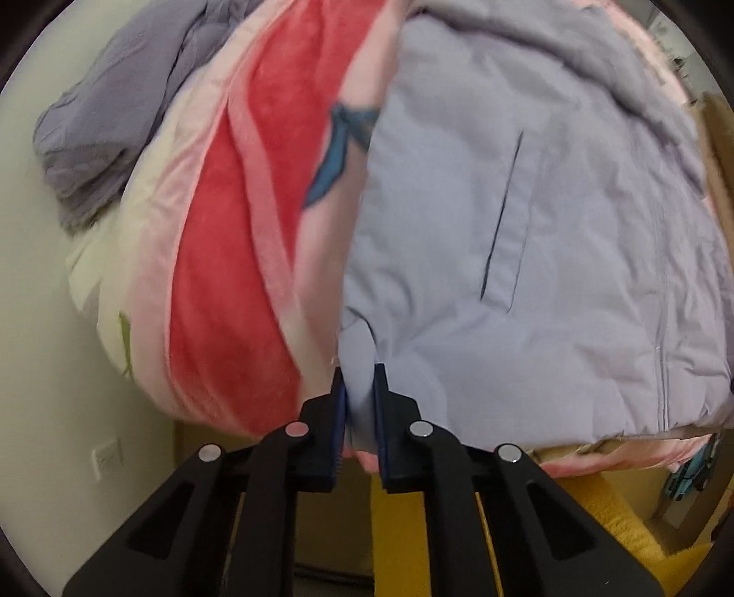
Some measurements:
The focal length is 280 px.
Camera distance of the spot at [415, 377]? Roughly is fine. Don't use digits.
Fifteen centimetres.
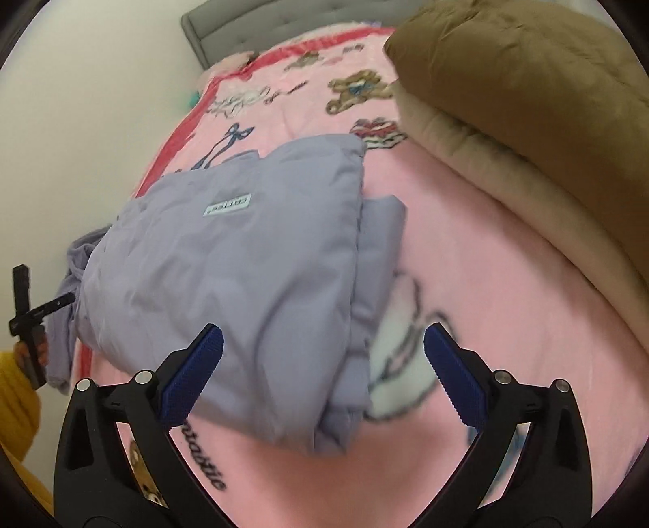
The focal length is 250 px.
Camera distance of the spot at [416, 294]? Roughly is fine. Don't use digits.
Twenty-two centimetres.
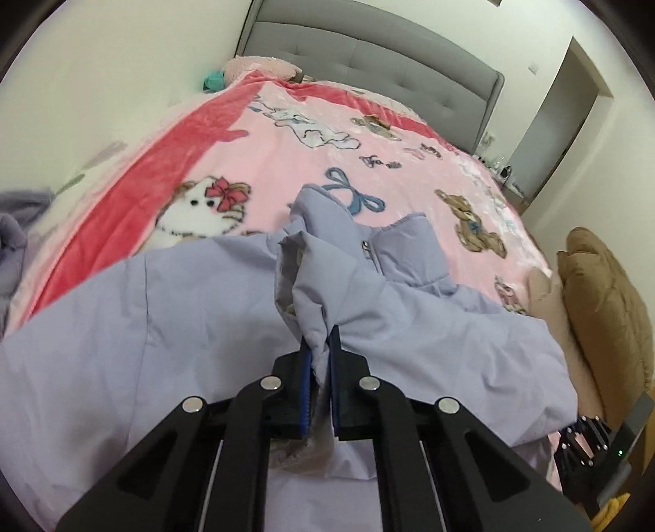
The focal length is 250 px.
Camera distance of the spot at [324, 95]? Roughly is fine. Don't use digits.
Eighty-three centimetres.
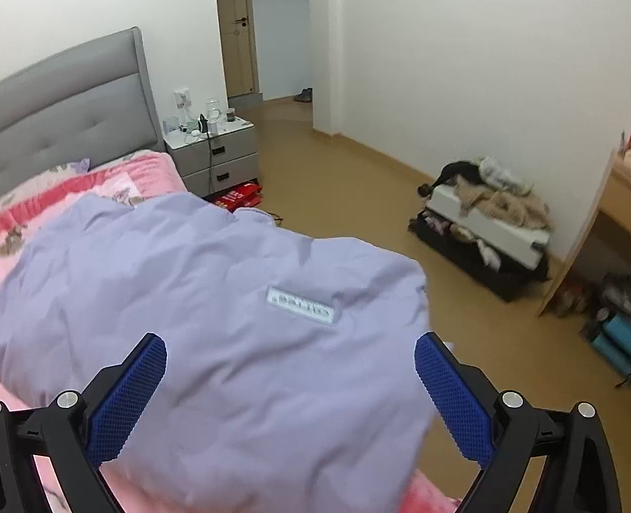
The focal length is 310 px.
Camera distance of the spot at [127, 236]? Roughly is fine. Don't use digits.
Twenty-eight centimetres.
